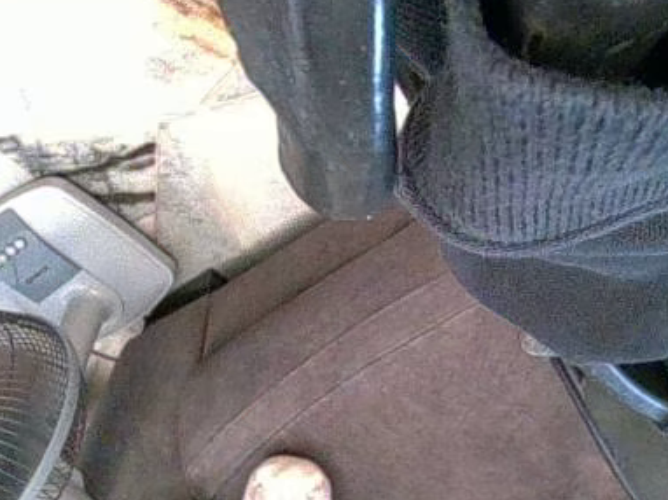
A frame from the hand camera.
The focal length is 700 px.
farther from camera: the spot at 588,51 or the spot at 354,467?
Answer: spot at 354,467
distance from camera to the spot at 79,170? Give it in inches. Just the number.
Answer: 35
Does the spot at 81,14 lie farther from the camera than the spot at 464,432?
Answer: Yes.
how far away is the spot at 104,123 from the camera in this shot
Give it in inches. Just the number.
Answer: 34
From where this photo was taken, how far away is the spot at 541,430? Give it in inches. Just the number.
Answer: 23
